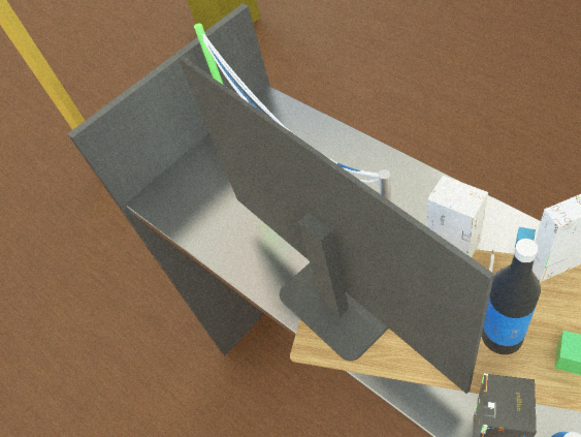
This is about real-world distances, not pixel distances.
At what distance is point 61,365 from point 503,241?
1.754 m

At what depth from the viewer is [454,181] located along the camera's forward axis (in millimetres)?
1050

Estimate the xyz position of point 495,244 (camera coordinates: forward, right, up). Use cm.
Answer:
(114.3, 42.4, -5.3)

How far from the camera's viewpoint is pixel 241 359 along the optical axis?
2090 mm

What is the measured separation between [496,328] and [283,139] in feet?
1.586

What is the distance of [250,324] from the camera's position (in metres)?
2.141

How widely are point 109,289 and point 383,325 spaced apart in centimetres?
159.1

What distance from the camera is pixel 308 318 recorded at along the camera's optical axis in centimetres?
111.4

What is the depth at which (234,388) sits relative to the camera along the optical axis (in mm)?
2029

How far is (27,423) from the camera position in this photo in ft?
6.905

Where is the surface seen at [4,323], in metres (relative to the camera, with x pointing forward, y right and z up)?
(2.376, -1.136, -0.420)

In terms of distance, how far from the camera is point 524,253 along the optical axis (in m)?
0.785

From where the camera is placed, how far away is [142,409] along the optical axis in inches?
80.71

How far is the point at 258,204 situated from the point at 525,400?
60.2cm

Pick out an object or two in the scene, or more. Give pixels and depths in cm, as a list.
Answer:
- box [457,213]: 101.4 cm
- block [574,352]: 93.5 cm
